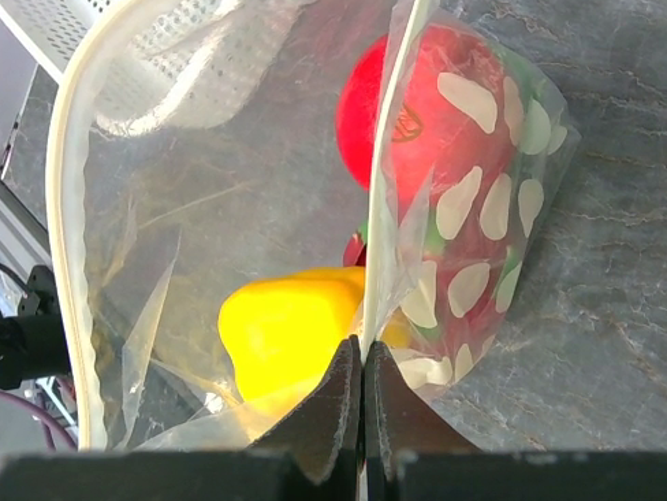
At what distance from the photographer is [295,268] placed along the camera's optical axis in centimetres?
41.9

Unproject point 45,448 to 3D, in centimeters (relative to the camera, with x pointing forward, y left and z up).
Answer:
(59.7, 31.7, -21.8)

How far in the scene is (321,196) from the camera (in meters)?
0.410

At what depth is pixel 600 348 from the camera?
298mm

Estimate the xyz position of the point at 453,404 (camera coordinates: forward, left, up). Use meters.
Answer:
(0.345, -0.079, -0.102)

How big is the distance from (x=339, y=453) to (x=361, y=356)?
56 mm

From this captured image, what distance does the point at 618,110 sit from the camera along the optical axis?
0.299 m

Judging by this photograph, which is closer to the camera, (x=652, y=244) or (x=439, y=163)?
(x=439, y=163)

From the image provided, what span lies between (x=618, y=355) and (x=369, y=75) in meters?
0.209

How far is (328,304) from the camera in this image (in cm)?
22.4

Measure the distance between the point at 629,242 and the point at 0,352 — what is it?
497 millimetres

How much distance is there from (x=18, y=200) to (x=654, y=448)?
68.0cm

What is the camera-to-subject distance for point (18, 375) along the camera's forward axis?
0.492 metres

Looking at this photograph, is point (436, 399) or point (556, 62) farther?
point (436, 399)

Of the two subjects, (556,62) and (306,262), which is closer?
(556,62)

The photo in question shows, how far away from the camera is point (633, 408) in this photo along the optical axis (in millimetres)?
286

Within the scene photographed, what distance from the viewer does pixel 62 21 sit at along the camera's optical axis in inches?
21.01

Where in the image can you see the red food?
(409, 101)
